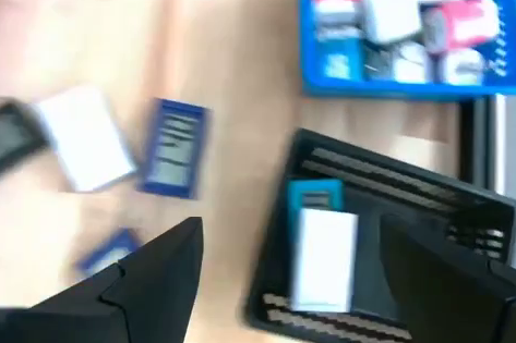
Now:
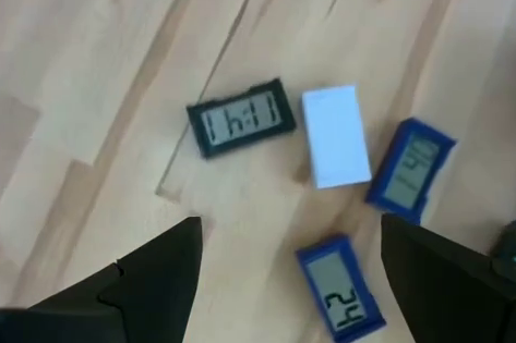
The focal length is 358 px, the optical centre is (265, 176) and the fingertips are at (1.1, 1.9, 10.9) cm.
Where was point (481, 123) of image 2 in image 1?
[238, 86]
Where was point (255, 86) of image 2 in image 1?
out of view
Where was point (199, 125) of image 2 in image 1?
out of view
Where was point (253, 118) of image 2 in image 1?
out of view
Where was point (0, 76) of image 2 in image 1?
out of view
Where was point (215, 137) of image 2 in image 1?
out of view
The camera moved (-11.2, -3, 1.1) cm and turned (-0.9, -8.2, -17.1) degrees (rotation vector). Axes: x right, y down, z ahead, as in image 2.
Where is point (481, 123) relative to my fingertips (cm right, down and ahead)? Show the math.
Same point in image 1: (238, 86)
Lens distortion: small
Without the rotation = (238, 86) rotated by (0.9, 8.2, 17.1) degrees = (317, 83)
Disparity in x = 317 - 481 = -164 px
Pixels from centre = 317 - 265 = 52 px
Depth = (focal length * move right - pixels from centre * move ahead) / disparity = (358 * (-11.2) - 52 * 1.1) / (-164) = (-4009.6 - 57.2) / (-164) = -4066.8 / (-164) = 24.8 cm
Right of the camera ≈ 15.2 cm
Down from the camera ≈ -3.7 cm
From the fingertips = (right, down, depth) - fingertips = (15.2, -3.7, 24.8) - (1.1, 1.9, 10.9) = (14.1, -5.6, 13.9) cm
If I closed now, would that point be between the fingertips? no
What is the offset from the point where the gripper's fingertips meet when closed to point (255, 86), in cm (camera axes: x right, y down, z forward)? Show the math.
Same point in image 1: out of view, so can't triangulate
Depth by eye ≈ 22.5 cm
Right of the camera = (x - centre x) * depth / focal length = (255 - 265) * 22.5 / 358 = -0.6 cm
Down from the camera = (y - centre y) * depth / focal length = (86 - 176) * 22.5 / 358 = -5.7 cm
From the fingertips = (right, down, depth) - fingertips = (-0.6, -5.7, 22.5) - (1.1, 1.9, 10.9) = (-1.7, -7.6, 11.6) cm
If I closed now, would that point be between the fingertips? no
